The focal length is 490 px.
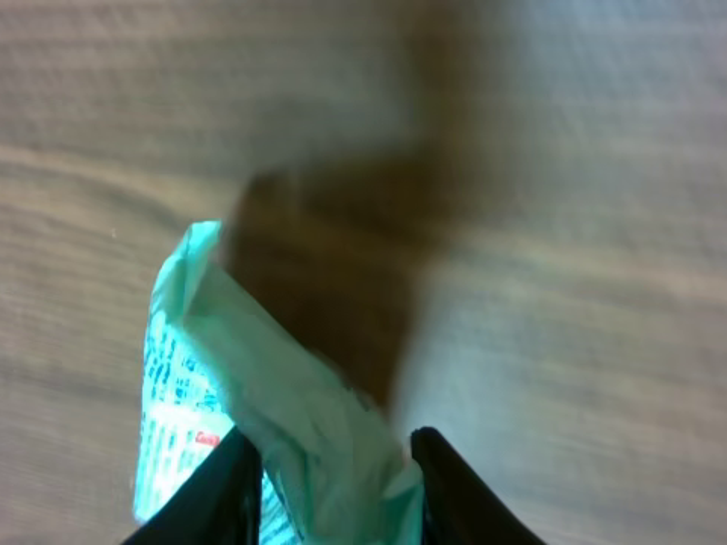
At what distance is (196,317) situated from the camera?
0.323 ft

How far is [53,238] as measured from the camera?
0.135 metres

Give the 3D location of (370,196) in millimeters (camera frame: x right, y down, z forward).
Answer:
(2, -18, 117)

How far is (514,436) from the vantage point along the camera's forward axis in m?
0.140

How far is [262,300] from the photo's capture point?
133mm

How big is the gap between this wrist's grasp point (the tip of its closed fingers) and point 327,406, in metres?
0.009

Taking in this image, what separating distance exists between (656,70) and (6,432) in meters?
0.226

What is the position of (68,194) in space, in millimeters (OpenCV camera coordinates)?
(-79, -21, 129)

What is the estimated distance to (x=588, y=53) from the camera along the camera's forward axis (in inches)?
3.85

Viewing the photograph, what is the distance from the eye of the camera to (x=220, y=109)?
113 mm

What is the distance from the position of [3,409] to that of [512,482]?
173 mm

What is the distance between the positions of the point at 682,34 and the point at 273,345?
0.100 m

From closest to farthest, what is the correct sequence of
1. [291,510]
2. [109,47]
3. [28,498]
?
1. [291,510]
2. [109,47]
3. [28,498]

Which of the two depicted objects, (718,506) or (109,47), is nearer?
(109,47)

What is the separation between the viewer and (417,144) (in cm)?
11.0

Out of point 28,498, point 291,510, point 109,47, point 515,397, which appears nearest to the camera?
point 291,510

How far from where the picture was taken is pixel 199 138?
0.117 m

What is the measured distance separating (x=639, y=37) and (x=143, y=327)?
0.142 m

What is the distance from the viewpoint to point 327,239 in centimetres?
12.3

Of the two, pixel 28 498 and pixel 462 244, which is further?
pixel 28 498

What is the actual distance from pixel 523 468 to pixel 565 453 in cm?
1.3

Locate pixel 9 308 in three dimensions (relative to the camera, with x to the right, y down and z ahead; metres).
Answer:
(-0.110, 0.011, 0.149)

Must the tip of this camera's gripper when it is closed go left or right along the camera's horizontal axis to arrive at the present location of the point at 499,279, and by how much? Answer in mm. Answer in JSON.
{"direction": "right", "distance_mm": 36}

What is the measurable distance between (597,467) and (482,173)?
9.1cm

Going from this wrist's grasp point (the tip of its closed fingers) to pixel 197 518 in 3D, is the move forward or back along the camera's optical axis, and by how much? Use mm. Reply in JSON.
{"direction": "back", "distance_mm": 35}

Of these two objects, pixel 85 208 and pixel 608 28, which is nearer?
pixel 608 28

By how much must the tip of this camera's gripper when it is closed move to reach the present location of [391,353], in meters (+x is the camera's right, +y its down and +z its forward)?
(0.011, -0.012, 0.039)
